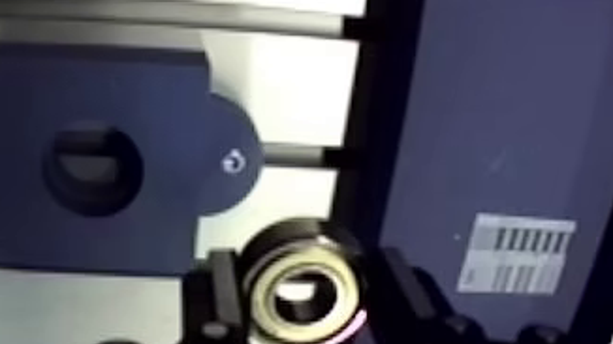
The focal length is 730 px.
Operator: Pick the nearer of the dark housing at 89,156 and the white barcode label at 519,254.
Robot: The nearer one is the dark housing.
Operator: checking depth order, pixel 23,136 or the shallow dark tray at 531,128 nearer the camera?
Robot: That's pixel 23,136.
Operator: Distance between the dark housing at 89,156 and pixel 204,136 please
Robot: roughly 4.7 centimeters
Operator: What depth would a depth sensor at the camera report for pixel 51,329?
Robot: Close to 27.9 centimeters.
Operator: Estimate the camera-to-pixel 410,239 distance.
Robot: The camera is 28.6 centimeters from pixel 410,239.
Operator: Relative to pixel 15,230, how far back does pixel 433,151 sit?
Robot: 4.0 centimeters, approximately.
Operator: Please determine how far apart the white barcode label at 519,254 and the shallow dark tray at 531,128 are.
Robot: Around 5.6 centimeters, point to point.
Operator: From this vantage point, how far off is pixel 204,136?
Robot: The camera is 23.4 centimeters from pixel 204,136.
